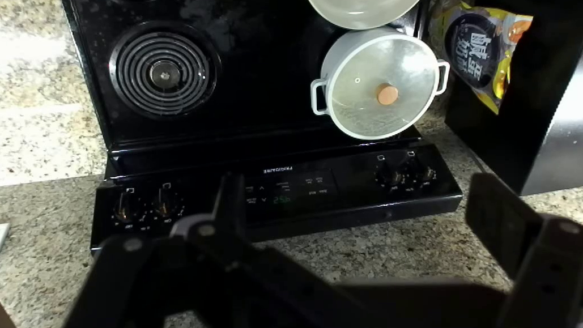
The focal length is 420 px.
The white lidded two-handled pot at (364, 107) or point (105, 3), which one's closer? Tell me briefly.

Looks like point (105, 3).

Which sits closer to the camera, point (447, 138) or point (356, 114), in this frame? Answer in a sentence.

That would be point (356, 114).

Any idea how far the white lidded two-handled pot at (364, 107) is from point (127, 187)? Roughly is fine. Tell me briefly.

Approximately 20 in.

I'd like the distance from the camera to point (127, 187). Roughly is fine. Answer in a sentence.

The camera is 33 in from point (127, 187).

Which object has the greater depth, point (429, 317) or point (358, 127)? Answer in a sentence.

Point (358, 127) is farther.

